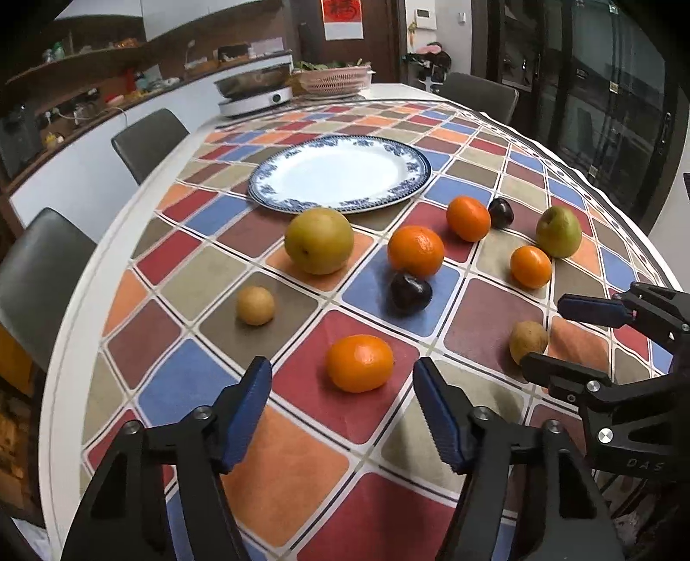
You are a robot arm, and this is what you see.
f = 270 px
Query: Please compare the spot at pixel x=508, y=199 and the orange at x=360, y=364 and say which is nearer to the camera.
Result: orange at x=360, y=364
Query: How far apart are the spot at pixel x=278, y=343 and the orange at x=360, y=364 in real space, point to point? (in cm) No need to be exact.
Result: 6
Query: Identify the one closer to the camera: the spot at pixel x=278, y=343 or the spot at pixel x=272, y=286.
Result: spot at pixel x=278, y=343
